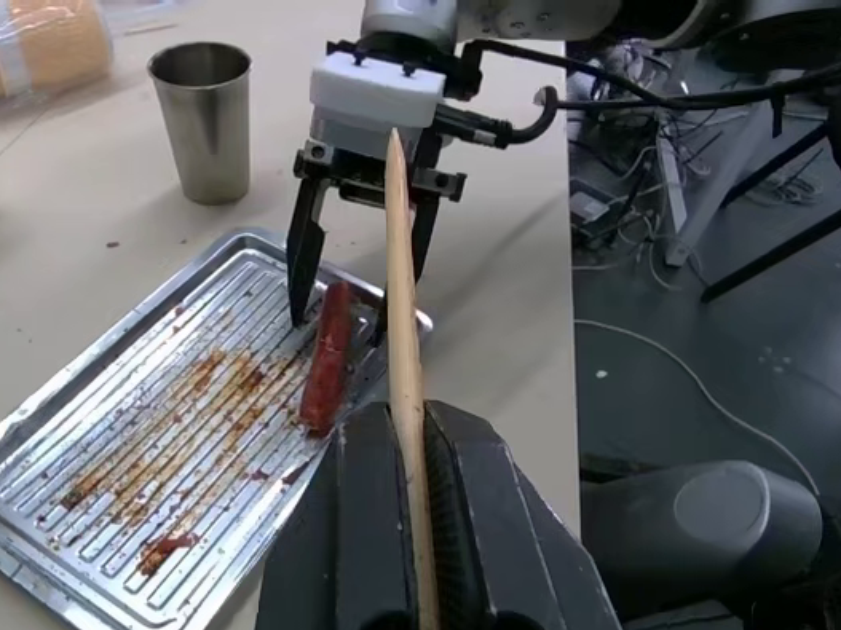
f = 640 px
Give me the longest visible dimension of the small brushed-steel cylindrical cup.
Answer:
93 millimeters
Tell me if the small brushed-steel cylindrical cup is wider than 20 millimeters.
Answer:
yes
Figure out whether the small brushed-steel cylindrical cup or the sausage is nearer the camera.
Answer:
the sausage
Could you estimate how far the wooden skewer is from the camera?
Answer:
104 millimeters
